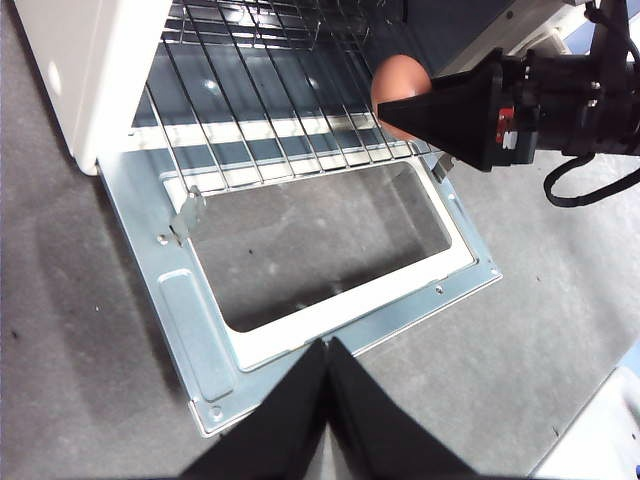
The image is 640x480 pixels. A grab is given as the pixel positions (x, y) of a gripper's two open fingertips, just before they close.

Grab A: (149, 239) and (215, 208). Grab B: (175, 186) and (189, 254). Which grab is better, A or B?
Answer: A

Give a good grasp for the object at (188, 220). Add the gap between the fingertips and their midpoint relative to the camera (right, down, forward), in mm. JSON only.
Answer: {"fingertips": [[158, 229], [205, 218]], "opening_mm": 28, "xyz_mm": [-81, -9, 256]}

